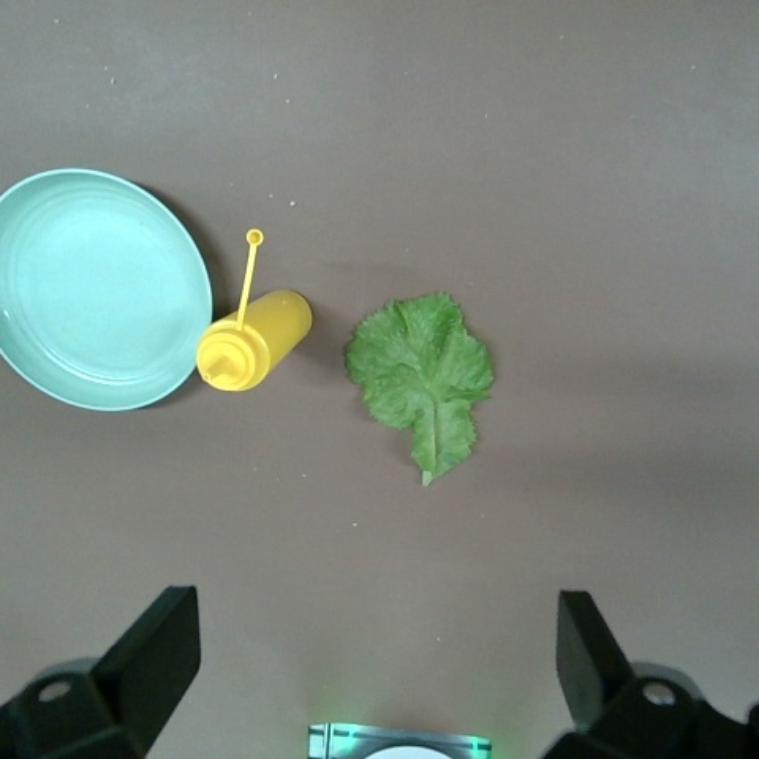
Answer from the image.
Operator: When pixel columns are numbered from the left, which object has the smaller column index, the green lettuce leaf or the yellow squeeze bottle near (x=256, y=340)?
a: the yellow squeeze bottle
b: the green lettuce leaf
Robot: a
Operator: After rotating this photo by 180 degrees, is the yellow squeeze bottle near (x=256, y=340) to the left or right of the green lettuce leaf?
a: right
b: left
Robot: a
